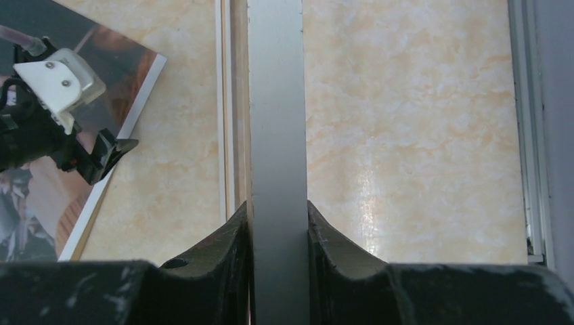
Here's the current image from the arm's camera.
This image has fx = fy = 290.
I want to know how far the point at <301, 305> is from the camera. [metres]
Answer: 0.104 metres
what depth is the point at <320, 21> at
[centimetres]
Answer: 41.6 centimetres
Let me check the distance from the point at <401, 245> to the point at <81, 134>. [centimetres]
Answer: 50.0 centimetres
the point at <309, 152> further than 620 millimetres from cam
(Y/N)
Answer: N
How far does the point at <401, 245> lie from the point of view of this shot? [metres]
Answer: 0.413 metres
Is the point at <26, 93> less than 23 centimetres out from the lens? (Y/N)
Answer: N
